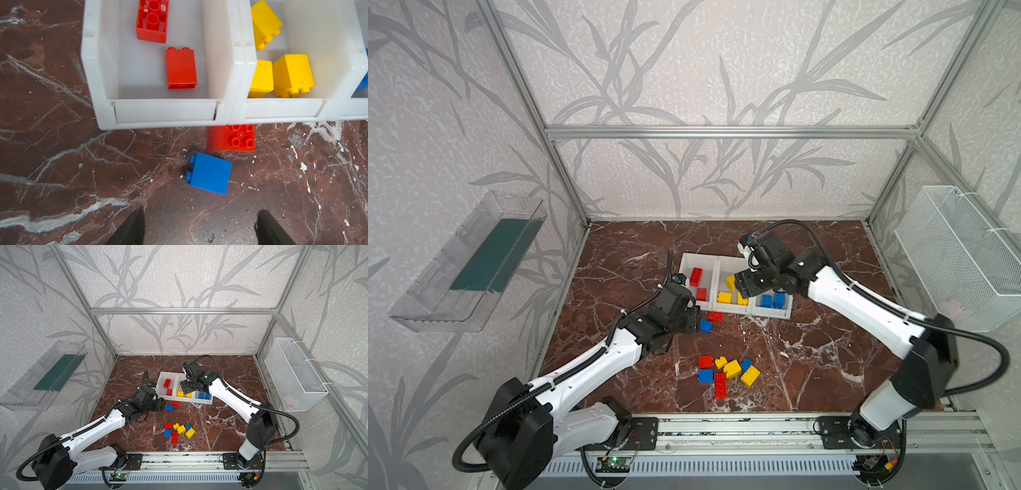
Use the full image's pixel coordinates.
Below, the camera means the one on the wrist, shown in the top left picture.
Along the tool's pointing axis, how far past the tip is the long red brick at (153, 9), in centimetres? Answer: 18.5 centimetres
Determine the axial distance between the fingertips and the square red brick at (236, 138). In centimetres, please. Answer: 10.7 centimetres
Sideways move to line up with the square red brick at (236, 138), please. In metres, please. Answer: right 0.039 metres
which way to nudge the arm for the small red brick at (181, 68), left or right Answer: left
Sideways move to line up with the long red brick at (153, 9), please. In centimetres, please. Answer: left 5.1 centimetres
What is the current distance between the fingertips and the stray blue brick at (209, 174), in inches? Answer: 4.1 inches
